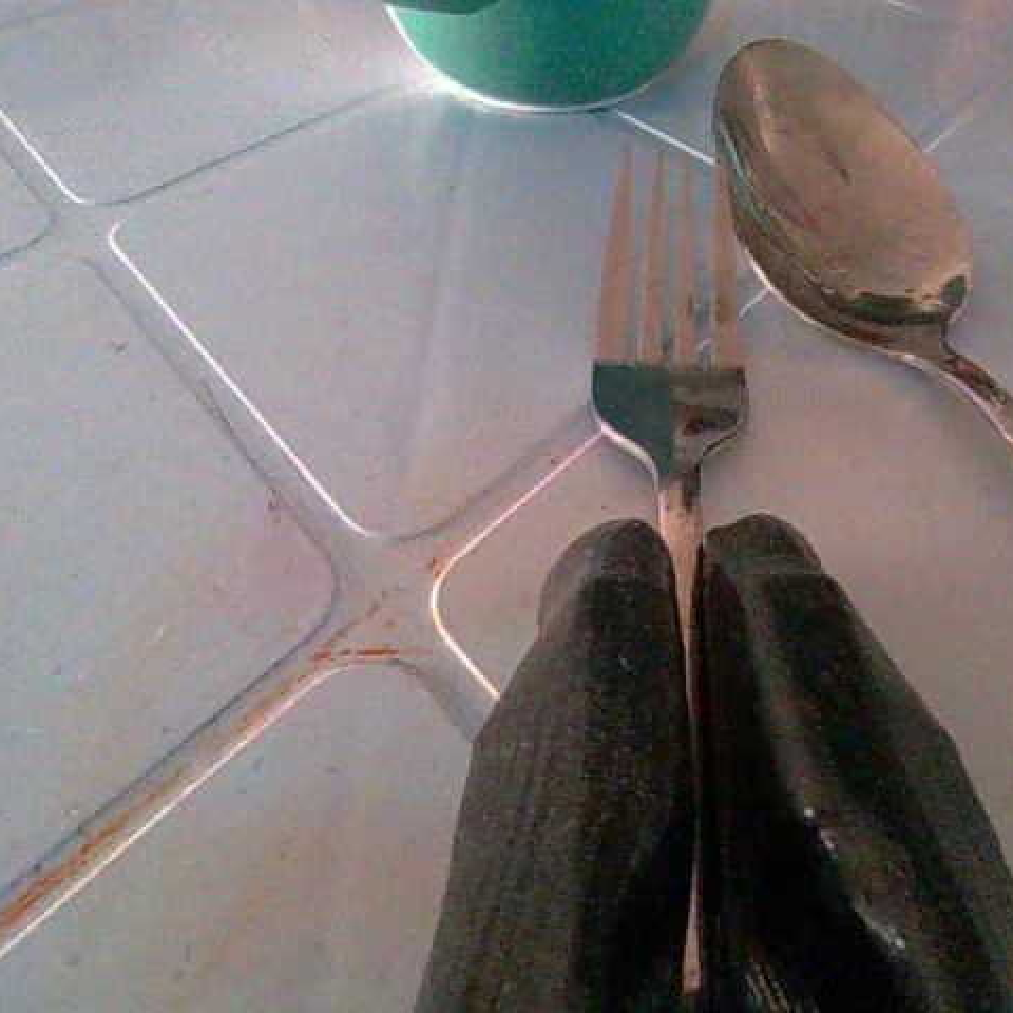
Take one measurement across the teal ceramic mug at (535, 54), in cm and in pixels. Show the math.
Real size ~ 5.4 cm
Edges: (421, 54), (676, 54)
Size in pixels = 676 - 421 = 255 px
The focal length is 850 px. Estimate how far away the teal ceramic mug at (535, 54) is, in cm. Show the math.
Depth = focal length * real size / size in pixels = 850 * 5.4 / 255 = 18.0 cm
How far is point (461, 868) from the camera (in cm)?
6.1
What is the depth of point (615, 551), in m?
0.094
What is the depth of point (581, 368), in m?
0.129
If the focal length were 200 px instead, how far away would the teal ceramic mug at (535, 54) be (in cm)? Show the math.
Depth = focal length * real size / size in pixels = 200 * 5.4 / 255 = 4.2 cm
